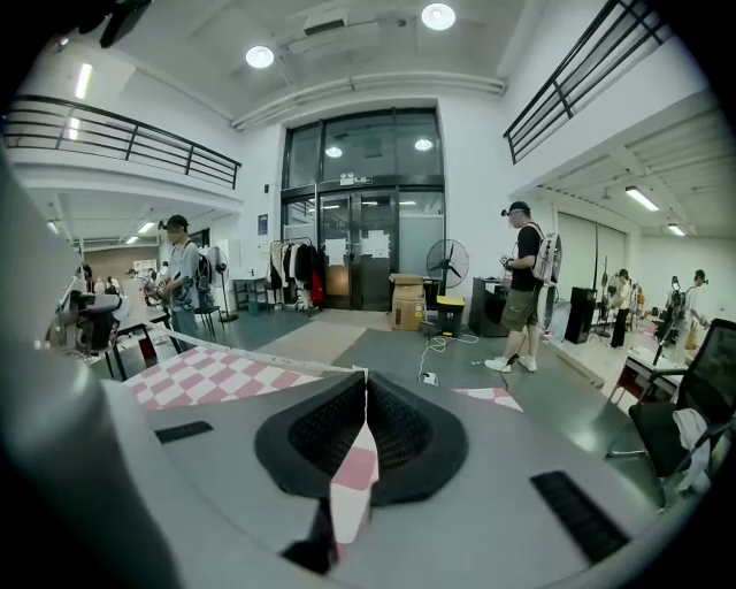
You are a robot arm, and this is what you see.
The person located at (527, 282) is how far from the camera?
Approximately 4.1 feet
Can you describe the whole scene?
This is a wide fisheye view of a large, high-ceilinged indoor workspace with white walls, railed upper levels and tall dark-framed glass doors at the back. Several people are standing around the room, some wearing caps and backpacks, among fans, a clothes rack, boxes and chairs. In the foreground, a grey gripper with dark textured pads is in front of a pink and white checked surface.
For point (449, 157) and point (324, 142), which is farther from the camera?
Point (324, 142)
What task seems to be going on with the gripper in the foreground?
The gripper seems to be handling a piece of pink and white checked material, perhaps the cloth on the table, though the exact goal isn't clear.
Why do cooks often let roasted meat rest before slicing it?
Resting helps the meat hold on to more of its juices when it is cut.
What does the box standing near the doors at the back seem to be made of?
It seems to be made of brown cardboard.
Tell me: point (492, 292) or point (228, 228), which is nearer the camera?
Point (492, 292)
